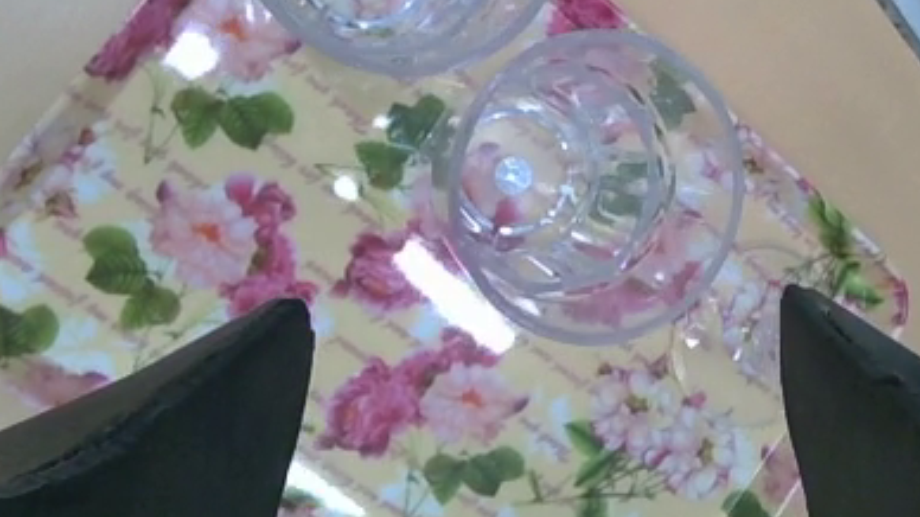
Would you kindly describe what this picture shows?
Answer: Two dark gripper fingers are seen above a glossy, floral-patterned tray with clear glass-like vessels on it.
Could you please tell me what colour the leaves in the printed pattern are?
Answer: Green
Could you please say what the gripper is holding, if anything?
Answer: Nothing; it is open
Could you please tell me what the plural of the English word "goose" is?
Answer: Geese
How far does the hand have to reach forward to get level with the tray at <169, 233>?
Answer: 10.0 centimeters.
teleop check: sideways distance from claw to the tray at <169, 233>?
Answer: 12.4 centimeters to the left.
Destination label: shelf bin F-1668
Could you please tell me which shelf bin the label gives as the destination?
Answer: F-1668
